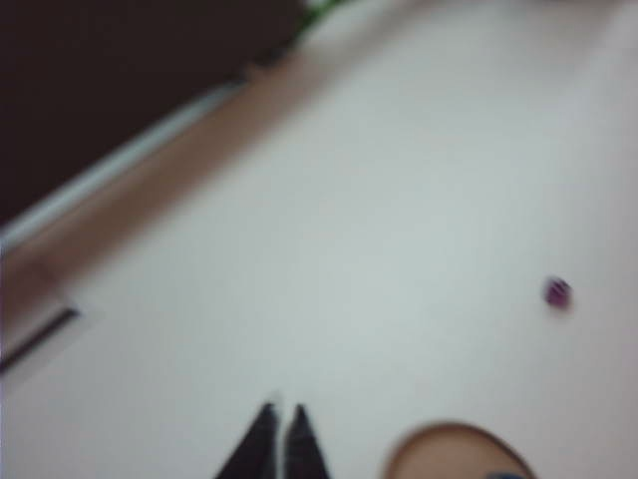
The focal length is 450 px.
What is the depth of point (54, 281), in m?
0.38
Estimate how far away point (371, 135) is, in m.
0.43
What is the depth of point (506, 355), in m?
0.26
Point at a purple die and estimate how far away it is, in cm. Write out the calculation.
Location: (556, 288)
Endpoints: (557, 277), (557, 306)
Size in pixels = 306 - 277 = 29 px
True size ≈ 1.7 cm
Depth = focal length · true size / size in pixels = 450 · 1.7 / 29 = 26.4 cm
